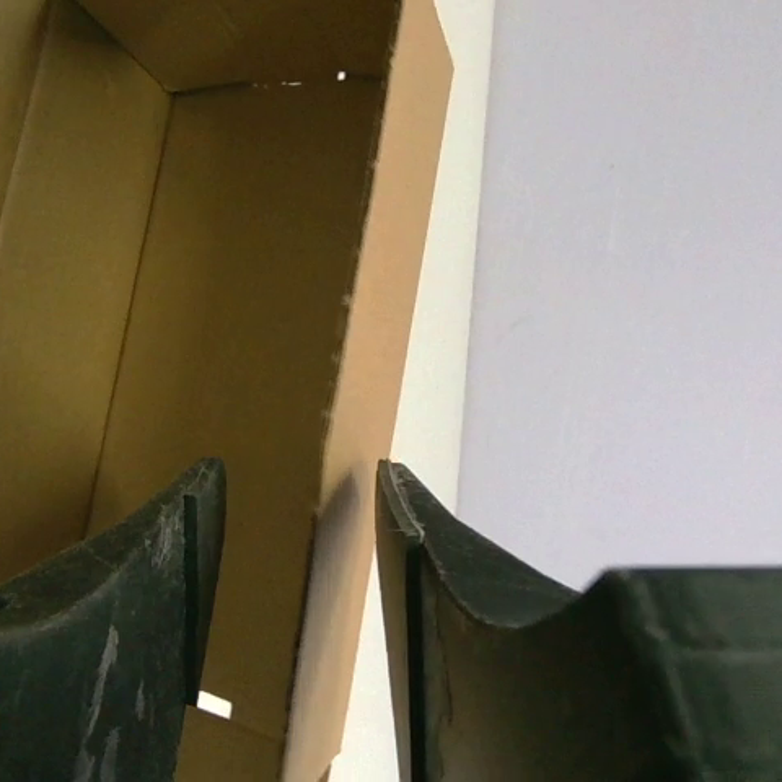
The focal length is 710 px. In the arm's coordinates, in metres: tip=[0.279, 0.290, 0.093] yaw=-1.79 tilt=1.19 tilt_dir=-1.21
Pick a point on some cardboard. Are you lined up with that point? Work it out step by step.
Cardboard: pixel (23, 245)
Where the gripper would land if lowered vertically: (300, 476)
Offset right in the image ≈ 0.010 m, after correcting for the viewing angle (in raw pixels, the point is left of the landing spot)
Offset up in the image ≈ 0.042 m
Image right, in the arm's axes = (cos(yaw), sin(yaw)) = (cos(-1.79), sin(-1.79)) = (-0.217, -0.976)
Image up, in the arm's axes = (-sin(yaw), cos(yaw)) = (0.976, -0.217)
Move = offset right * image right + offset up * image up = 0.010 * (-0.217, -0.976) + 0.042 * (0.976, -0.217) = (0.039, -0.019) m
New position = tip + move = (0.279, 0.290) + (0.039, -0.019) = (0.318, 0.271) m
Distance to move = sqrt(0.039^2 + (-0.019)^2) = 0.043 m
Lined up (within 0.02 m)? 0.043 >= 0.02, so no
